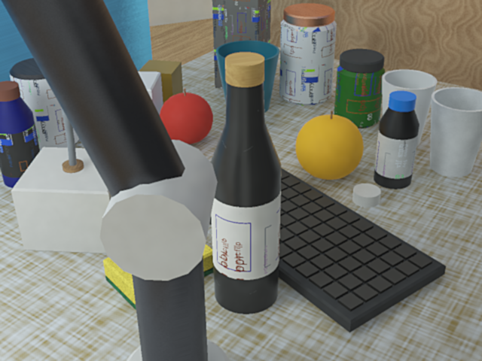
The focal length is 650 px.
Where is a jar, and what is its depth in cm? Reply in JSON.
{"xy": [307, 53], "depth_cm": 93.3}
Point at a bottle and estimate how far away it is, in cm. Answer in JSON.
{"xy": [397, 142], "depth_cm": 74.0}
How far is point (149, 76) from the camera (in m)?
0.900
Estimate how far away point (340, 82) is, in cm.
89.0
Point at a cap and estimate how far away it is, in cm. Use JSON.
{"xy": [366, 195], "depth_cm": 73.5}
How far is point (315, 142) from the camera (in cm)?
75.1
